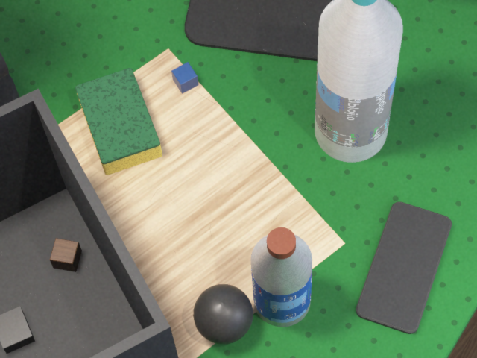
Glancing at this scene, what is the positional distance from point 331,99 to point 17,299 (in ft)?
1.40

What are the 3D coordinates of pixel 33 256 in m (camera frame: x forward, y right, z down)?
(1.470, -0.239, 0.090)

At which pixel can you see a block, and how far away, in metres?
(185, 77), 1.541 metres

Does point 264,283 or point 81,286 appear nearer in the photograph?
point 264,283

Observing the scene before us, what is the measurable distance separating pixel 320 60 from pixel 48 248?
0.39m

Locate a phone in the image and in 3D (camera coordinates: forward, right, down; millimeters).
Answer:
(404,268), at (1442, 190, 102)

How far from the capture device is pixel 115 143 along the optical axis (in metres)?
1.49

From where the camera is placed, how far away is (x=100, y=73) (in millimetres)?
1576

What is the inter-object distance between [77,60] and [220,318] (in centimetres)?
41.5

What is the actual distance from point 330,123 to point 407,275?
0.20 metres

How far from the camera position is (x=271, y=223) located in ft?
4.86

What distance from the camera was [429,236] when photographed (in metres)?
1.46

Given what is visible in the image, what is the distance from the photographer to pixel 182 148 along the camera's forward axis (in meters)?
1.53

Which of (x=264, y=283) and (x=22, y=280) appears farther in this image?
(x=22, y=280)

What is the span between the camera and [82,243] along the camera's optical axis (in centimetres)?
147.4

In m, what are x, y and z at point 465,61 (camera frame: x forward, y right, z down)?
(1.564, 0.282, -0.146)

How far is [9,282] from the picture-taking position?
1.46 m

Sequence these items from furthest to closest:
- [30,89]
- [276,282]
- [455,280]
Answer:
[30,89]
[455,280]
[276,282]

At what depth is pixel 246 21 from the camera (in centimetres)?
158.9
